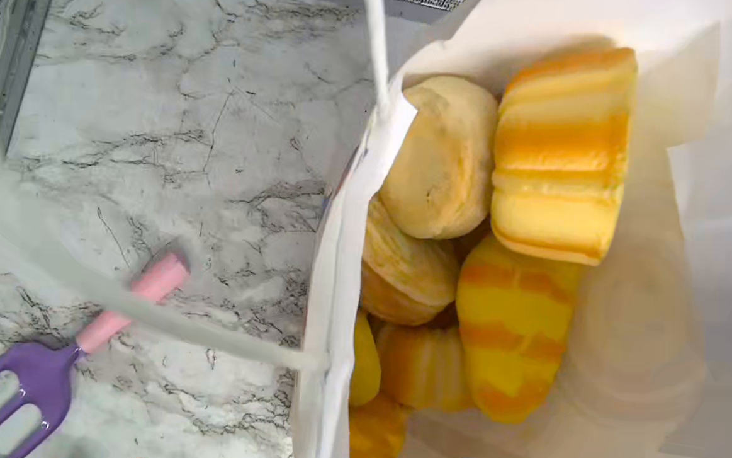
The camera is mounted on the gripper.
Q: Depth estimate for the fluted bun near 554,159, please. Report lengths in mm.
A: about 196 millimetres
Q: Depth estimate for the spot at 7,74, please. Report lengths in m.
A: about 0.340 metres
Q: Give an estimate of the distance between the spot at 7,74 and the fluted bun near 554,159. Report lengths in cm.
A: about 44.6 centimetres
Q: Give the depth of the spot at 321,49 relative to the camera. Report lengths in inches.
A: about 16.3 inches
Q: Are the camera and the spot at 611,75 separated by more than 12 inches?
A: no
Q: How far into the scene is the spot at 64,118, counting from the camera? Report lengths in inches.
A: about 13.2 inches
